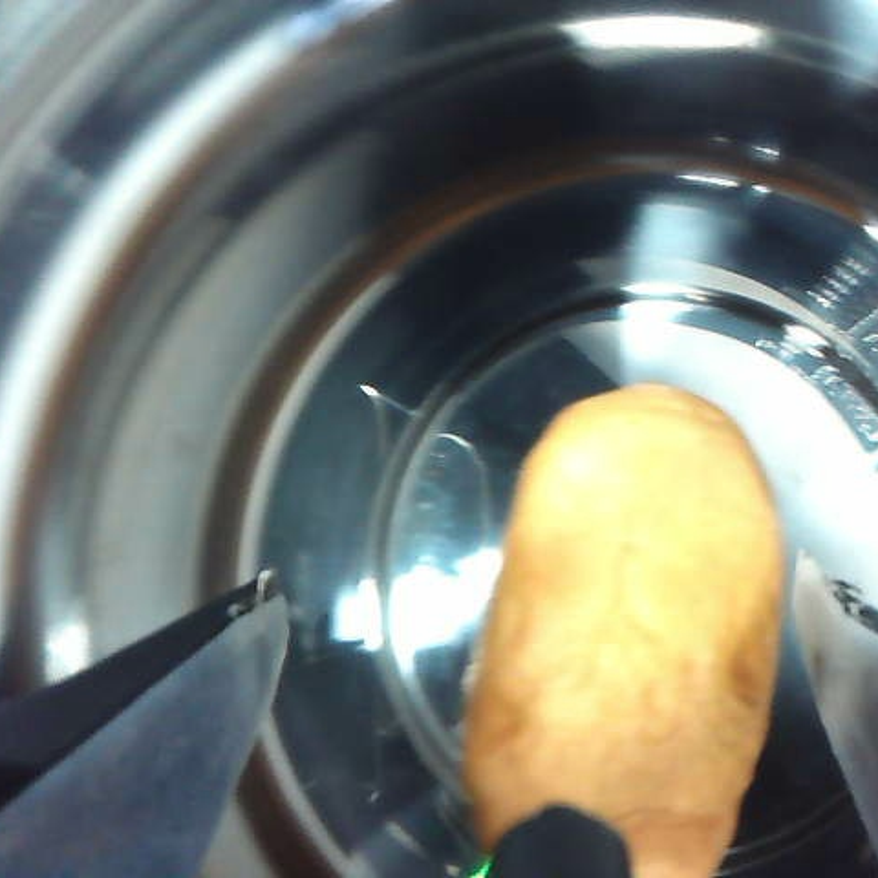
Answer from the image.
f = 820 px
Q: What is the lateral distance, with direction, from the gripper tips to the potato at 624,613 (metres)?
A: Right by 0.012 metres
